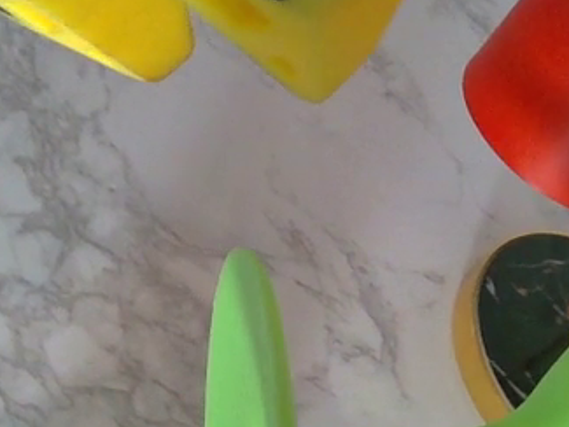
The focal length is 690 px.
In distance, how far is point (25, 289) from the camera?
303mm

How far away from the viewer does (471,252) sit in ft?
1.334

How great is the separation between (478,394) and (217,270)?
144 mm

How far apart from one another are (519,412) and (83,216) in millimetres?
250

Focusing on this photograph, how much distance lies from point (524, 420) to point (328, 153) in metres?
0.297

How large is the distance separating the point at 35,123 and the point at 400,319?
0.705 ft

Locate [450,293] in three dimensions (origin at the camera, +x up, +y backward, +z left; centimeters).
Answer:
(-4.4, -38.3, -9.3)

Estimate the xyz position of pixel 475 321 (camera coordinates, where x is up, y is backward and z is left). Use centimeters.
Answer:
(-5.5, -35.1, -9.8)

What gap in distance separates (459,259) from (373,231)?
5.5 cm

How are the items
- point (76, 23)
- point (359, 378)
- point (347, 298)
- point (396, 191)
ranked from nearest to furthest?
1. point (76, 23)
2. point (359, 378)
3. point (347, 298)
4. point (396, 191)

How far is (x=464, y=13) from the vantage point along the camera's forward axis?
56.1 cm

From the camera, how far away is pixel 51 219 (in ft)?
1.074

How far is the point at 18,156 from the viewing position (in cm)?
34.1

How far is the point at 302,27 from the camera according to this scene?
83 millimetres

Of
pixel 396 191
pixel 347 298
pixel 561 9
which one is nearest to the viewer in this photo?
pixel 561 9

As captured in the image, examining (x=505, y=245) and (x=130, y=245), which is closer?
(x=130, y=245)

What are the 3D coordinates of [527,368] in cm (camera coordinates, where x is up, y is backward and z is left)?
(-7.8, -34.3, -12.2)

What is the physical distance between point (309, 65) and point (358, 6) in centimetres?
1.2

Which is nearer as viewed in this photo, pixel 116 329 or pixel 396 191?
pixel 116 329

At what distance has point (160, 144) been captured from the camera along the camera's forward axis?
1.234 ft

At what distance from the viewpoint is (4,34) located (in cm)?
38.5

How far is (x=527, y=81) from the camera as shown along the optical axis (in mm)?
220

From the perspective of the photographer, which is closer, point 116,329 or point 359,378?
point 116,329
